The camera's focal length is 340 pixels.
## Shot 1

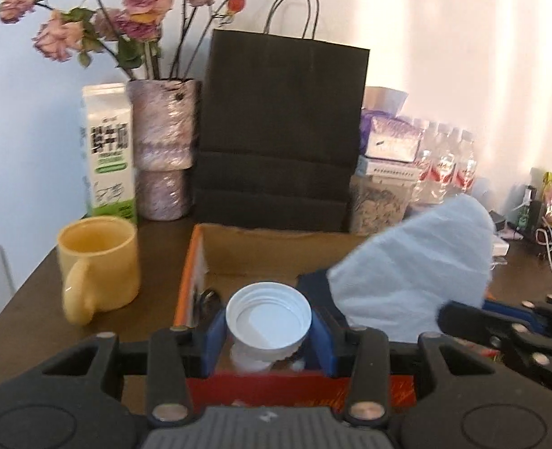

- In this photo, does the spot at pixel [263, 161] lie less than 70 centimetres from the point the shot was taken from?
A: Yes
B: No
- A
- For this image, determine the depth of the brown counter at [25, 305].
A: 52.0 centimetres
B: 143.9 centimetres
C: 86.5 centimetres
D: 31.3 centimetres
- D
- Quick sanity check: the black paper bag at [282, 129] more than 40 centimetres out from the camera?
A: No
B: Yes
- B
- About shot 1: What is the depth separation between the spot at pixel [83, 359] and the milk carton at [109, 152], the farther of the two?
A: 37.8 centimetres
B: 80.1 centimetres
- A
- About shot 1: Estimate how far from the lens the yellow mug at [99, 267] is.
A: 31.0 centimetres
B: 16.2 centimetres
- A
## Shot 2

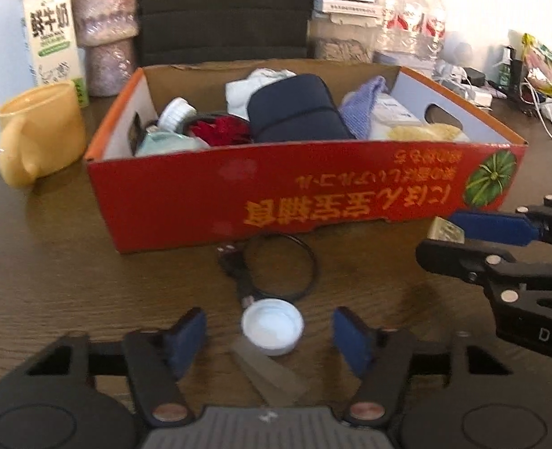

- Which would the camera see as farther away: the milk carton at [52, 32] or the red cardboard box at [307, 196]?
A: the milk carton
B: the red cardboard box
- A
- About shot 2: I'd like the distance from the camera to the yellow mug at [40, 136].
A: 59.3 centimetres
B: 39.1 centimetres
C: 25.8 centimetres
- C
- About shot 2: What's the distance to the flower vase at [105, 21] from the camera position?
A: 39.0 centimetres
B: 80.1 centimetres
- A
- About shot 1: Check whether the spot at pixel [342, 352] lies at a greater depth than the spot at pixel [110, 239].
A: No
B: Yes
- A
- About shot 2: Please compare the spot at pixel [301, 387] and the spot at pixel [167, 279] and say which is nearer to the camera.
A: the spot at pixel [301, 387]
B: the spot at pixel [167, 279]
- A
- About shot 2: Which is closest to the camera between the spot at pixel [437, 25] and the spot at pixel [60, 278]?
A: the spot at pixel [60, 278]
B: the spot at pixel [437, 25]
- A
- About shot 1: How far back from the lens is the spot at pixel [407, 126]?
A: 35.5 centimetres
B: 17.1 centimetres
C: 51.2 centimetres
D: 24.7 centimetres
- C
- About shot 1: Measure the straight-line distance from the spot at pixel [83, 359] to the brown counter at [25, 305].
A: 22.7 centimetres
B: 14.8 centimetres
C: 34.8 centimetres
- C
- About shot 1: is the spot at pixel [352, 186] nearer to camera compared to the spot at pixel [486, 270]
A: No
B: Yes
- A
